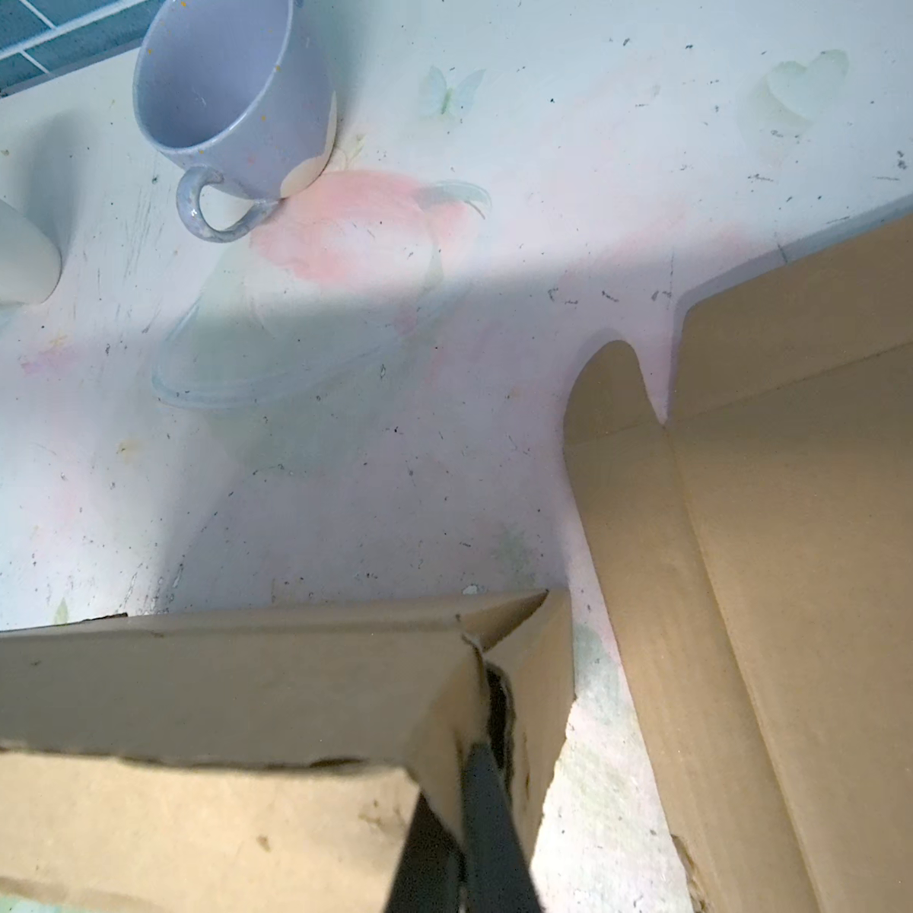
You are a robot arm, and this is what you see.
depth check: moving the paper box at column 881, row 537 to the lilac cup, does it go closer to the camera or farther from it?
farther

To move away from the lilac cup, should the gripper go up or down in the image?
down

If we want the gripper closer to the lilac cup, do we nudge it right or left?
left

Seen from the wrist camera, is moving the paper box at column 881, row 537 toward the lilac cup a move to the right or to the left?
left

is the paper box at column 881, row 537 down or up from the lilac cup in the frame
down

